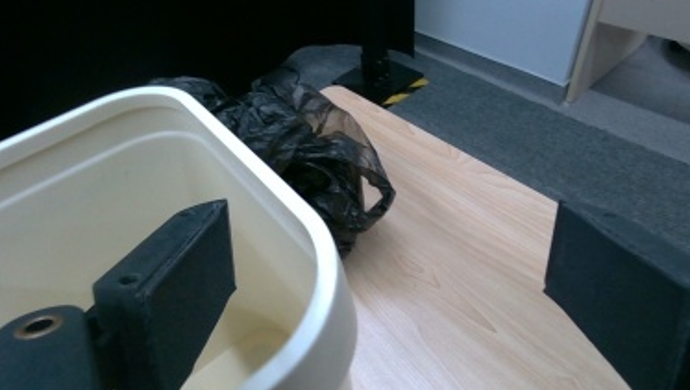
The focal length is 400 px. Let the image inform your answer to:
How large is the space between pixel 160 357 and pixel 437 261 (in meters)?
0.413

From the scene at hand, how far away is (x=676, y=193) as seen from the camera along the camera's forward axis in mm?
1176

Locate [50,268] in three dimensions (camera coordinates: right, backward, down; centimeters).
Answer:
(-15.8, -21.8, 4.0)

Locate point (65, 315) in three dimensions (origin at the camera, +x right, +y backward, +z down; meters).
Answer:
(-0.043, -0.063, 0.019)

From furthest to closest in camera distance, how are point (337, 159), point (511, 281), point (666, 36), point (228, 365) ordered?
point (666, 36) → point (511, 281) → point (337, 159) → point (228, 365)

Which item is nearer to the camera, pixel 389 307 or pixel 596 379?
pixel 596 379

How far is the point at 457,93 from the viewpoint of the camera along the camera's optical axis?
1.683 m

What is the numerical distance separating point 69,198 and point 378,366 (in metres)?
0.298

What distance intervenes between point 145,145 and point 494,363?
344mm

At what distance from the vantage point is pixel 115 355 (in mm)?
65

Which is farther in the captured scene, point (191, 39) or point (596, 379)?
point (191, 39)

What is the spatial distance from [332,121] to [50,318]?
388 millimetres

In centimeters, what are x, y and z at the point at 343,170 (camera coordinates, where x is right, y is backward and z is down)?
(-0.2, -41.0, -2.5)

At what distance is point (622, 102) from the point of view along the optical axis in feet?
4.870

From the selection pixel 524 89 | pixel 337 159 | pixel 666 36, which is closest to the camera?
pixel 337 159

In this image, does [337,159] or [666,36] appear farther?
[666,36]

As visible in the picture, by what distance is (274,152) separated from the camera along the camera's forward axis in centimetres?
35.7

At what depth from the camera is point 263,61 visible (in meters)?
1.758

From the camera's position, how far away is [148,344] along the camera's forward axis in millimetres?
66

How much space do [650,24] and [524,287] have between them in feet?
4.075

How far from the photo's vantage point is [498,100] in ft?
5.275

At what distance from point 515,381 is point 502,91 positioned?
1.508 meters

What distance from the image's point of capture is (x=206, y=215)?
0.296 feet
